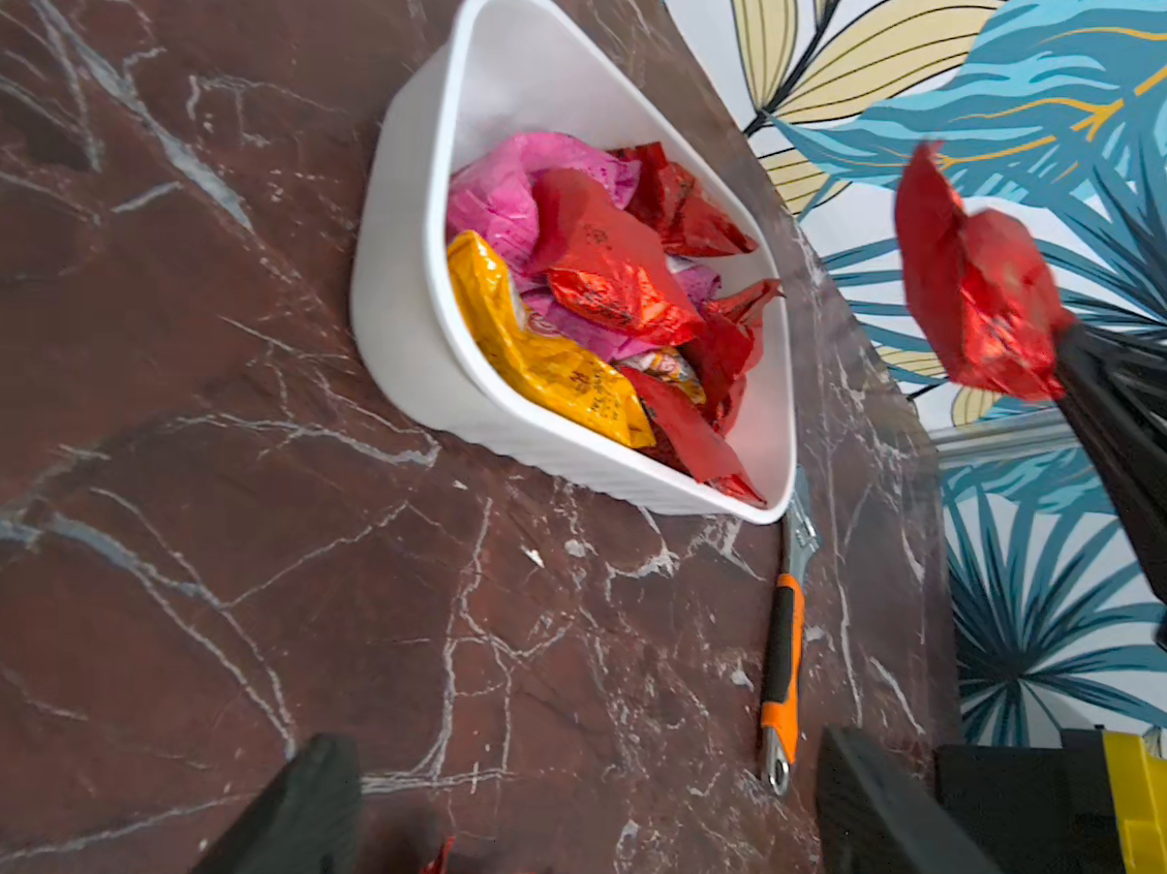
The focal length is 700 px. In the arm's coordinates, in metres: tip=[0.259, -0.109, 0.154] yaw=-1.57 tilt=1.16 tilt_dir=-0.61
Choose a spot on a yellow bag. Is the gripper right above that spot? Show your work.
Yellow bag: at (543, 365)
Where the gripper would land: (135, 714)
Gap right in the image ~ 0.087 m
Gap up in the image ~ 0.102 m
Image right, in the arm's axes = (cos(yaw), sin(yaw)) = (cos(-1.57), sin(-1.57)) = (0.001, -1.000)
Image up, in the arm's axes = (-sin(yaw), cos(yaw)) = (1.000, 0.001)
Move = gap right * image right + gap up * image up = 0.087 * (0.001, -1.000) + 0.102 * (1.000, 0.001) = (0.102, -0.087) m
Target = tip + move = (0.259, -0.109) + (0.102, -0.087) = (0.361, -0.196) m
Length of the move = sqrt(0.102**2 + (-0.087)**2) = 0.134 m
Lined up (within 0.02 m)? 0.134 >= 0.02, so no
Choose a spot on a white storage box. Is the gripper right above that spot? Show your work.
White storage box: at (516, 76)
Where the gripper would land: (135, 714)
Gap right in the image ~ 0.080 m
Gap up in the image ~ 0.226 m
Image right, in the arm's axes = (cos(yaw), sin(yaw)) = (cos(-1.57), sin(-1.57)) = (0.001, -1.000)
Image up, in the arm's axes = (-sin(yaw), cos(yaw)) = (1.000, 0.001)
Move = gap right * image right + gap up * image up = 0.080 * (0.001, -1.000) + 0.226 * (1.000, 0.001) = (0.226, -0.080) m
Target = tip + move = (0.259, -0.109) + (0.226, -0.080) = (0.485, -0.189) m
Length of the move = sqrt(0.226**2 + (-0.080)**2) = 0.240 m
Lined up (within 0.02 m)? 0.240 >= 0.02, so no
